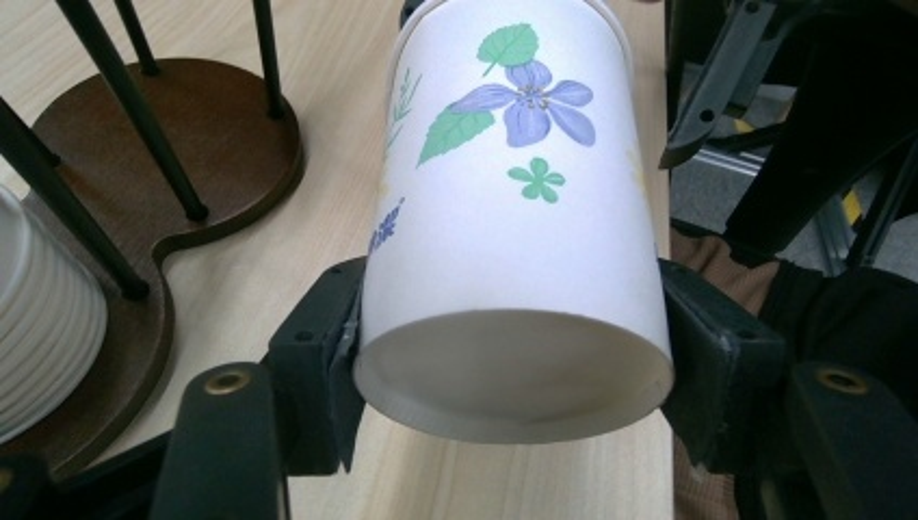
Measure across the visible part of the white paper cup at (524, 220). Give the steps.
Actual span ≈ 4.2 cm
Endpoints: (377, 220), (648, 220)
Apparent span = 648 − 377 = 271 px
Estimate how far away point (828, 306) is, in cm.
29.7
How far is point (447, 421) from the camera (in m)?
0.086
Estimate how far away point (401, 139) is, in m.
0.081
